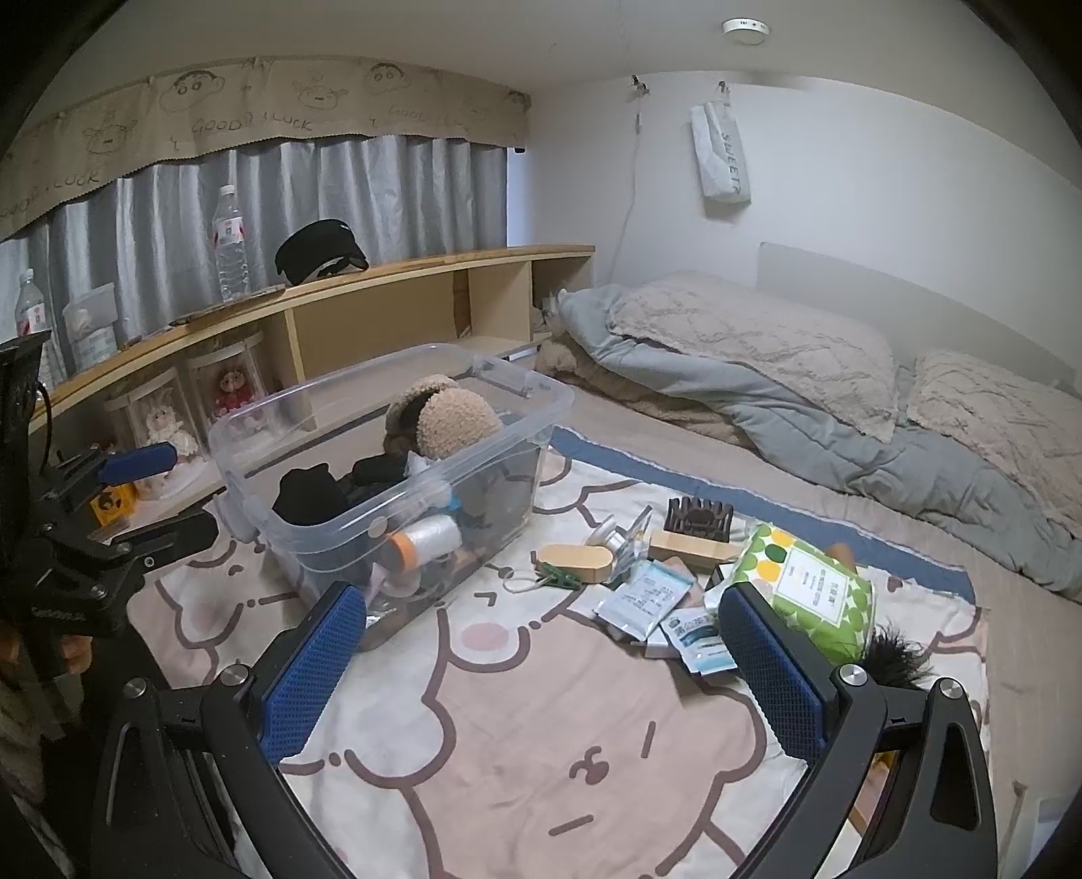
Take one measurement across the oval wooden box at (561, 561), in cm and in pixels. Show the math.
Actual size ≈ 9.2 cm
Edge pixels: (534, 559), (611, 567)
Size in pixels = √((611 - 534)² + (567 - 559)²) = 77 px
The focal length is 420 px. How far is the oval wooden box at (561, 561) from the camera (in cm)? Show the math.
Distance = focal length · actual size / size in pixels = 420 · 9.2 / 77 = 50.2 cm
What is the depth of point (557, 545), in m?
0.516
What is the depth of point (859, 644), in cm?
27.7
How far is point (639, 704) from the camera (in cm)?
33.5
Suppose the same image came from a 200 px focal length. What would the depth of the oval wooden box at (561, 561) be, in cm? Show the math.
Distance = focal length · actual size / size in pixels = 200 · 9.2 / 77 = 23.9 cm
